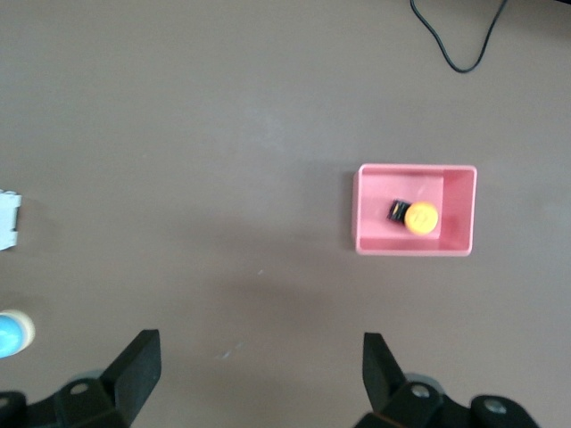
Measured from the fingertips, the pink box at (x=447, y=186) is 400 millimetres away.
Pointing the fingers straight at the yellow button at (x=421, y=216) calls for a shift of 170 millimetres right and 31 millimetres up.
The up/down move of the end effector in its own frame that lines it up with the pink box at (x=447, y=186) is 63 millimetres up.
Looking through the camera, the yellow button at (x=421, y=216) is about 405 millimetres away.
